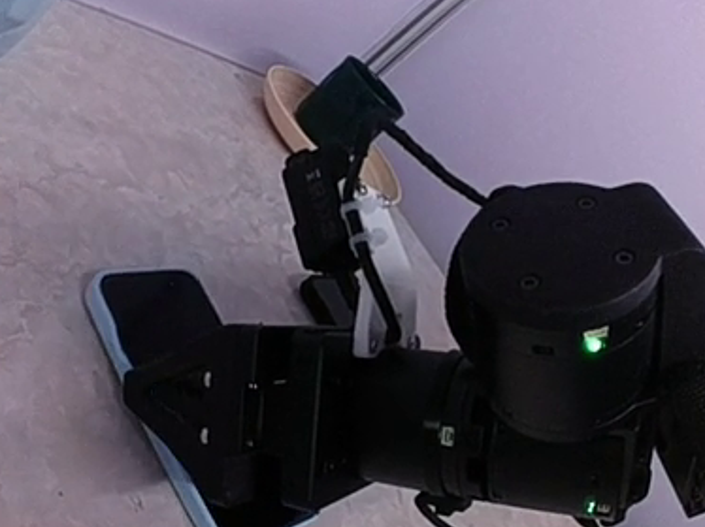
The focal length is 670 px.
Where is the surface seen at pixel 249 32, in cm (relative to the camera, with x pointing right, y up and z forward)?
(-11.7, 26.1, 71.8)

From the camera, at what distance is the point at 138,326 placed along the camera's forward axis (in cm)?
31.0

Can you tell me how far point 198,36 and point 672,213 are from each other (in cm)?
60.3

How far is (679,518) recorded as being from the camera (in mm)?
695

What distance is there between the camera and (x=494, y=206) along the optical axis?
7.48 inches

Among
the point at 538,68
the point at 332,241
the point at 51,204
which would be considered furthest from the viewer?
the point at 538,68

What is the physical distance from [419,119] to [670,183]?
1.109 ft

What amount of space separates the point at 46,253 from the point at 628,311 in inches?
10.51

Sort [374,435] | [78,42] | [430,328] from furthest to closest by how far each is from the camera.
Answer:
[430,328] > [78,42] > [374,435]

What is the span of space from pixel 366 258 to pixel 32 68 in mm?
289

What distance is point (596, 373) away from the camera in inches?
6.63

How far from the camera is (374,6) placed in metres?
0.804

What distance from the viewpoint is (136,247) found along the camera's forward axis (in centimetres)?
36.8

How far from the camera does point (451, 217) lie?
0.845m

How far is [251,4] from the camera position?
26.75 inches

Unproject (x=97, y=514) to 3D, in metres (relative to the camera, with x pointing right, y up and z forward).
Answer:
(-0.101, -0.096, 0.234)

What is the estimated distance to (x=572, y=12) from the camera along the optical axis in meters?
0.783

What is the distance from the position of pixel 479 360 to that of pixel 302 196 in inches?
4.75

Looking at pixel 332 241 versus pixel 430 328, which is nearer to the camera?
pixel 332 241

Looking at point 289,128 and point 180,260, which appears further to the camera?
point 289,128

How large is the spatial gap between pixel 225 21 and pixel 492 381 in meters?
0.601

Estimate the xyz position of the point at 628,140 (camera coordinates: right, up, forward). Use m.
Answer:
(0.328, 0.153, 0.745)

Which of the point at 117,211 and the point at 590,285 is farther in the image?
the point at 117,211
